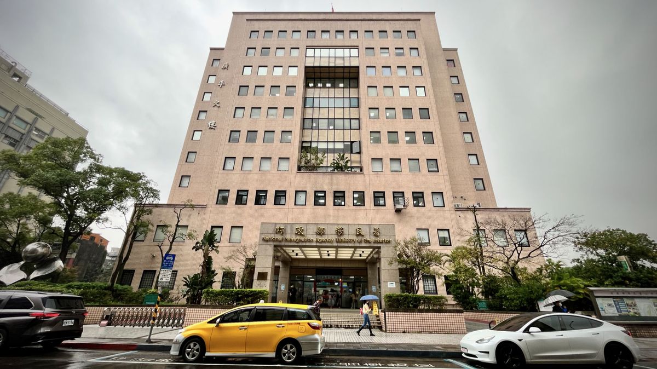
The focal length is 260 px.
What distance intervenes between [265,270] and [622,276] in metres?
28.6

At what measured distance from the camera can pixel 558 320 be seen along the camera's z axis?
24.4ft

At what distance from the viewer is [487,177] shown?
30125 mm

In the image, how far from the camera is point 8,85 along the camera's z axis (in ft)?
150

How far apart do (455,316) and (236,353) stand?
11032 mm

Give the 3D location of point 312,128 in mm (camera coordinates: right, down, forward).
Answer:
(-1965, -6997, 33094)

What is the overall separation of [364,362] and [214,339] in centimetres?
460

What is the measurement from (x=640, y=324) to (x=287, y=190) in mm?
25988

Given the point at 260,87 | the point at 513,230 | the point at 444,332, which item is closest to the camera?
the point at 444,332

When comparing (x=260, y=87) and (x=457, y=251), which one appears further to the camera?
(x=260, y=87)

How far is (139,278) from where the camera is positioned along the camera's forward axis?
24766mm

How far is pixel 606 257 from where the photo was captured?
2834 centimetres

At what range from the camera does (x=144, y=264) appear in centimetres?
2528

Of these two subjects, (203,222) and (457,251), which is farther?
(203,222)

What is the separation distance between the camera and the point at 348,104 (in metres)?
34.5

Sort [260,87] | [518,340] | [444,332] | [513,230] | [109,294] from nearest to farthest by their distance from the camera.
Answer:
[518,340] → [444,332] → [109,294] → [513,230] → [260,87]

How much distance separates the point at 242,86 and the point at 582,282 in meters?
37.3

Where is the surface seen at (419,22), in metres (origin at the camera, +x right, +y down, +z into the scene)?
(12.86, -22.97, 37.31)

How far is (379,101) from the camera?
3275cm

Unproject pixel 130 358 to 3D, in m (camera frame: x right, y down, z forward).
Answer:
(-6.16, 5.41, 8.16)

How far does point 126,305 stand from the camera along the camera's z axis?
15820 mm

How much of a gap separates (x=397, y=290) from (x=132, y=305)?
15880 mm
